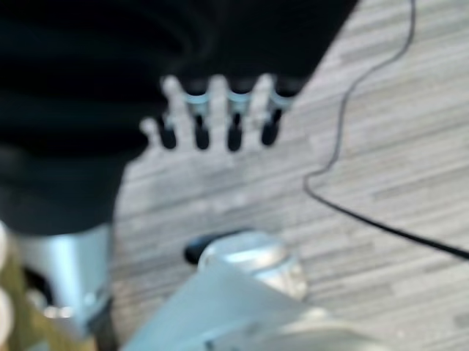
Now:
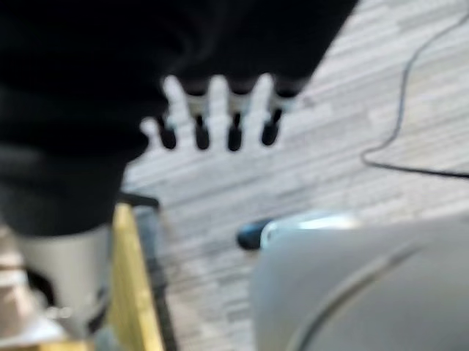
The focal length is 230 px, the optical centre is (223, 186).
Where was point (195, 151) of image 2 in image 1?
[149, 166]
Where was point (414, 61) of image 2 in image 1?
[352, 91]
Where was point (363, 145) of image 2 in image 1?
[304, 166]
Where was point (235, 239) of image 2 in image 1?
[183, 253]
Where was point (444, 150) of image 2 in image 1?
[375, 174]
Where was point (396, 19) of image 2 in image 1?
[339, 52]
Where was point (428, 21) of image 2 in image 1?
[367, 55]
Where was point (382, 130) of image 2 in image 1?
[321, 154]
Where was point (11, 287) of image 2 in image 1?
out of view
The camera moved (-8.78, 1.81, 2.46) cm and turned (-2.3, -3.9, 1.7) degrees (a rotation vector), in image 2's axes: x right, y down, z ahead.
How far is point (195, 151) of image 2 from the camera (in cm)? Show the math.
In image 1: (149, 166)
Lens distortion: small
With the camera's turn undone = (149, 166) rotated by (2.3, 3.9, -1.7) degrees = (165, 159)
Parallax in x = 165 - 195 = -30 px
Pixels from centre = 165 - 223 = -58 px
Depth = (focal length * move right - pixels from centre * move ahead) / parallax = (230 * (-8.78) - (-58) * 2.46) / (-30) = (-2019.4 - (-142.68)) / (-30) = -1876.72 / (-30) = 62.6 cm
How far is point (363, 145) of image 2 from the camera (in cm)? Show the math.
In image 1: (304, 166)
Lens distortion: small
With the camera's turn undone = (304, 166) rotated by (2.3, 3.9, -1.7) degrees = (322, 153)
Parallax in x = 322 - 363 = -41 px
Pixels from centre = 322 - 223 = 99 px
Depth = (focal length * move right - pixels from centre * move ahead) / parallax = (230 * (-8.78) - 99 * 2.46) / (-41) = (-2019.4 - 243.54) / (-41) = -2262.94 / (-41) = 55.2 cm
